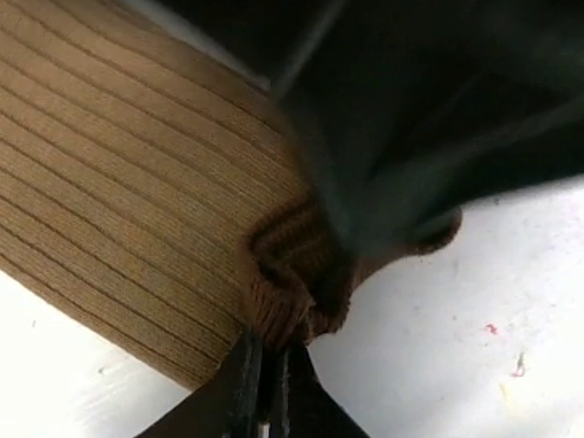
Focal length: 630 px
[request] What's the spatial distance between the spot at (222,392) and the spot at (156,264)? Answer in centimeters.
[reply] 6.1 centimeters
[request] How far does the spot at (222,392) lie from the point of view of this shot? Answer in centimeters.
[reply] 10.1 centimeters
[request] I'd like the distance from the camera to the spot at (446,261). Answer in centimeters.
[reply] 18.0 centimeters
[request] How far off is the spot at (156,264) from whoever took this picture? Answer in centimeters.
[reply] 15.6 centimeters
[request] distance camera the spot at (258,295)
Answer in centimeters.
[reply] 14.1 centimeters
[request] I need to know which of the spot at (103,326) and the spot at (583,126) is farther from the camera.
[reply] The spot at (103,326)
[request] Quick one: depth of the spot at (13,387)? Answer in centimeters.
[reply] 15.4 centimeters
[request] The spot at (13,387) is how far from the spot at (583,126)? Answer in centimeters.
[reply] 13.9 centimeters
